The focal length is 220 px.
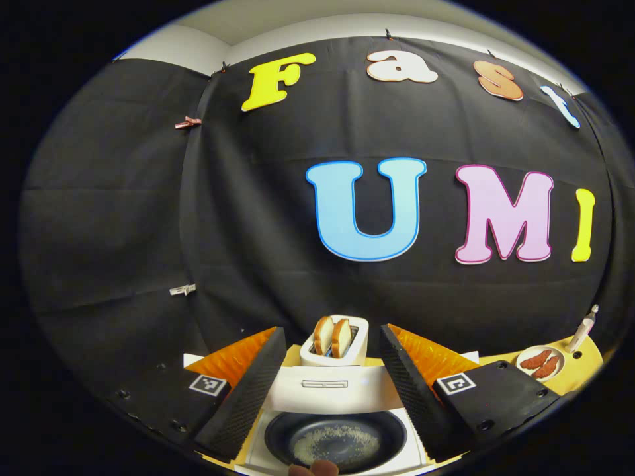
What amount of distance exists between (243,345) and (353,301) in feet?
1.660

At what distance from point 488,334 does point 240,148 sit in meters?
1.089

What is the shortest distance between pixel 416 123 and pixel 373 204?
1.001ft

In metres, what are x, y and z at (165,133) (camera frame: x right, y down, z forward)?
(-0.571, -0.443, 0.538)

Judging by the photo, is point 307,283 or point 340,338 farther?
point 307,283

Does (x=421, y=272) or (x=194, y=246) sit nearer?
(x=421, y=272)

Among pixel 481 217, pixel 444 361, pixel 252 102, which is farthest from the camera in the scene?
pixel 252 102

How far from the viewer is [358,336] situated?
0.430m

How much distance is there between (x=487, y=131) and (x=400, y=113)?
0.903ft

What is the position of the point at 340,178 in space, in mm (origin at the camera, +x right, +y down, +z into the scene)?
(64, -187, 564)

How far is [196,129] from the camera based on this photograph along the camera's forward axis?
637mm

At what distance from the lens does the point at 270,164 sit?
61.9cm

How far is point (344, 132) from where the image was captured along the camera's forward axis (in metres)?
0.540

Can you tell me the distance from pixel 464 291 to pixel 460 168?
1.270 feet

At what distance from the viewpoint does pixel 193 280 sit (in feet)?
2.229

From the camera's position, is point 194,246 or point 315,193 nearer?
point 315,193

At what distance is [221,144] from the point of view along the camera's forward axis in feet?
2.085

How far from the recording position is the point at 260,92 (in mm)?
572

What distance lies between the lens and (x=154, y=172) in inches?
21.05

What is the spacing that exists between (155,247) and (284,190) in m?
0.493

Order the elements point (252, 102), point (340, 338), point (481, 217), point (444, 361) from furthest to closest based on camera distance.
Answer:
point (252, 102)
point (481, 217)
point (340, 338)
point (444, 361)

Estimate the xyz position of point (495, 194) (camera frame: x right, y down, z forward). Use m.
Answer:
(0.480, -0.138, 0.409)

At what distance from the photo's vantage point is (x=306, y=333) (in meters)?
0.641
